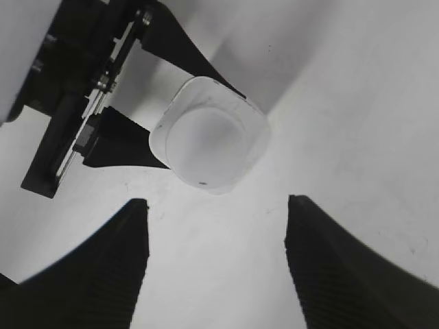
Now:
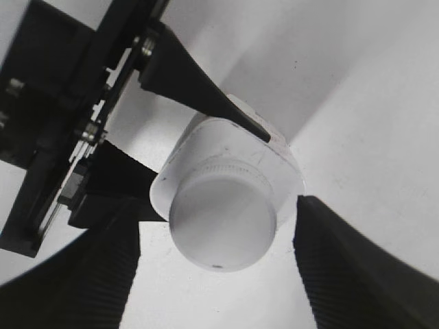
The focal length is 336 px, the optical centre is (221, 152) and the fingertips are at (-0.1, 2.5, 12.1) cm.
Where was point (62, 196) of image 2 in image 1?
[76, 145]
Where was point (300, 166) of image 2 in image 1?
[273, 131]
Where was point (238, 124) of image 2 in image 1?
[218, 81]
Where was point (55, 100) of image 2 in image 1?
[79, 51]
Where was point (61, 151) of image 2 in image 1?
[79, 99]
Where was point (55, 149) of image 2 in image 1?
[76, 94]
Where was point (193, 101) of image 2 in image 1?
[182, 62]
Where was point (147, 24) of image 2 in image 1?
[145, 2]
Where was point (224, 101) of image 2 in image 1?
[207, 63]
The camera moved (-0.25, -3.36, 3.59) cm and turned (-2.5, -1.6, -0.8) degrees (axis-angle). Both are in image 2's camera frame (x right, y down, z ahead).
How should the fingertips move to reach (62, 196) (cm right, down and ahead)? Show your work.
Same point in image 1: (76, 145)
Lens distortion: small
Corrected for the turn = (76, 145) rotated by (2.5, 1.6, 0.8) degrees = (87, 129)
Shift in y = 129 − 196 = -67 px
Pixels from centre = 129 − 152 = -23 px
Depth = (focal length × move down − pixels from centre × move ahead) / shift = (336 × (-3.36) − (-23) × 3.59) / (-67) = (-1128.96 − (-82.57)) / (-67) = -1046.39 / (-67) = 15.6 cm
Right of the camera = (x − centre x) × depth / focal length = (62 − 221) × 15.6 / 336 = -7.4 cm
Down from the camera = (y − centre y) × depth / focal length = (196 − 152) × 15.6 / 336 = 2.0 cm
From the fingertips = (right, down, depth) − fingertips = (-7.4, 2.0, 15.6) − (-0.1, 2.5, 12.1) = (-7.3, -0.5, 3.5) cm
Would the fingertips close on that exact spot? no
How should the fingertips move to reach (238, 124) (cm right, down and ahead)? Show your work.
Same point in image 1: (218, 81)
Lens distortion: small
Corrected for the turn = (218, 81) rotated by (2.5, 1.6, 0.8) degrees = (229, 66)
Shift in y = 66 − 124 = -58 px
Pixels from centre = 66 − 152 = -86 px
Depth = (focal length × move down − pixels from centre × move ahead) / shift = (336 × (-3.36) − (-86) × 3.59) / (-58) = (-1128.96 − (-308.74)) / (-58) = -820.22 / (-58) = 14.1 cm
Right of the camera = (x − centre x) × depth / focal length = (238 − 221) × 14.1 / 336 = 0.7 cm
Down from the camera = (y − centre y) × depth / focal length = (124 − 152) × 14.1 / 336 = -1.2 cm
From the fingertips = (right, down, depth) − fingertips = (0.7, -1.2, 14.1) − (-0.1, 2.5, 12.1) = (0.8, -3.7, 2.0) cm
Would the fingertips close on that exact spot? no
